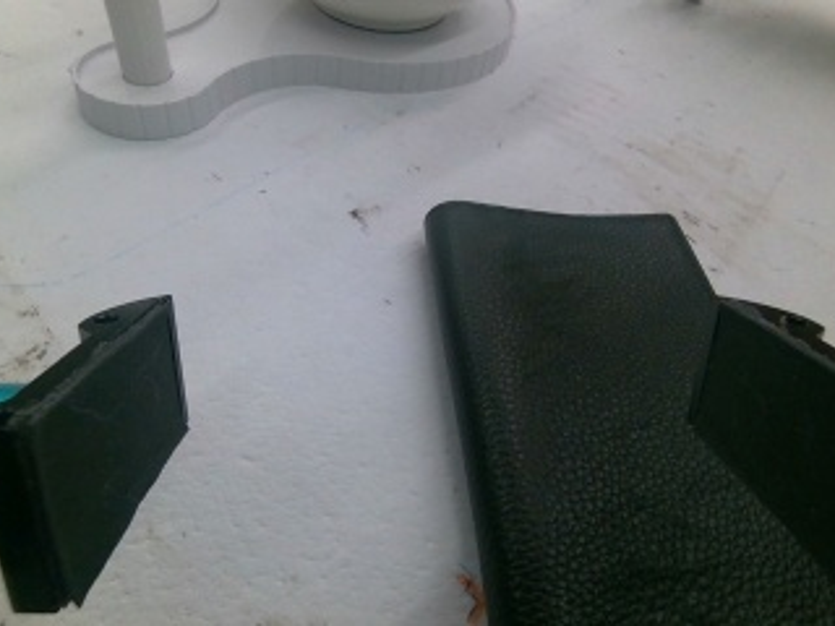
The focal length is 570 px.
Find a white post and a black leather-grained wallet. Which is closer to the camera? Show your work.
White post: pixel (134, 27), depth ≈ 22.2 cm
Black leather-grained wallet: pixel (632, 525), depth ≈ 13.4 cm
Comparison: 13.4 < 22.2
Answer: black leather-grained wallet
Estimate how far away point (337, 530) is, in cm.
14.0
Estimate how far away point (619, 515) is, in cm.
13.6
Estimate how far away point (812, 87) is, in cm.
35.1
